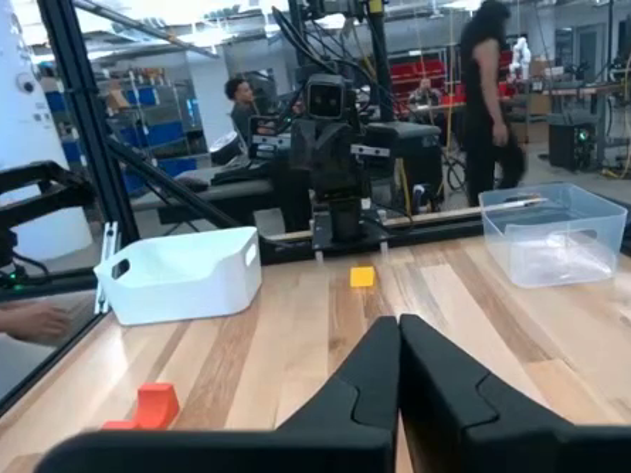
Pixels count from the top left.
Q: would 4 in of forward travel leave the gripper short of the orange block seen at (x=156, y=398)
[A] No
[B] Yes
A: B
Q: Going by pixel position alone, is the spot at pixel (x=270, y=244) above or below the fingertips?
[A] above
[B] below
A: A
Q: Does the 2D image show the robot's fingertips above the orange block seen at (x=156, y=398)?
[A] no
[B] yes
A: B
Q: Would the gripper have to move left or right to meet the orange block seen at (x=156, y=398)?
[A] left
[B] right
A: A
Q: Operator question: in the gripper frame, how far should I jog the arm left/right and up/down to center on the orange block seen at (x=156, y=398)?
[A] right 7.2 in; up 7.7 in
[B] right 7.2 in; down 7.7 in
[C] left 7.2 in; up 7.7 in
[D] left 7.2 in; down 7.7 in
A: D
